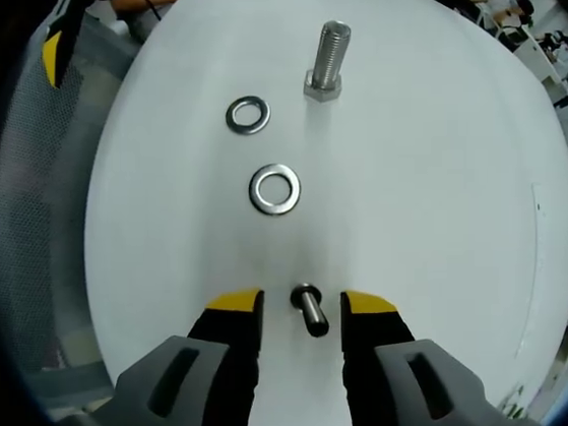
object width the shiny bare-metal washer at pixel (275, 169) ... 3.5 cm
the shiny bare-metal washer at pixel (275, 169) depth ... 15.1 cm
